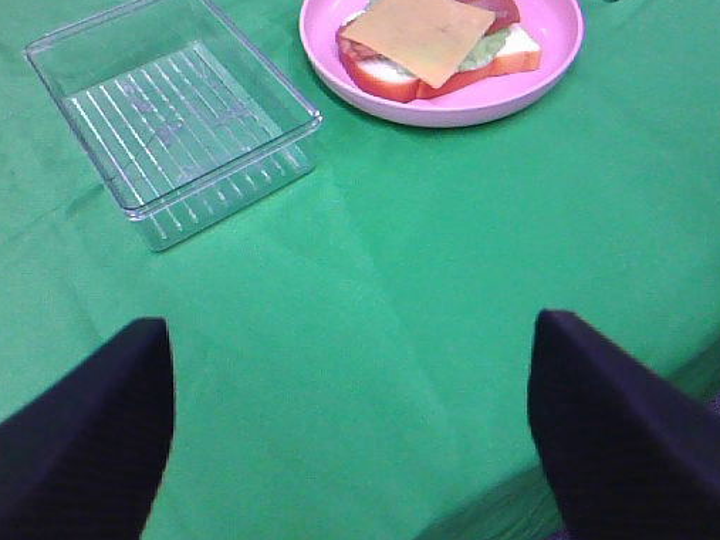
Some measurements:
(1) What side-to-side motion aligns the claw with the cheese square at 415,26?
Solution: 2.2 inches right.
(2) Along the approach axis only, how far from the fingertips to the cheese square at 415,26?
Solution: 16.6 inches.
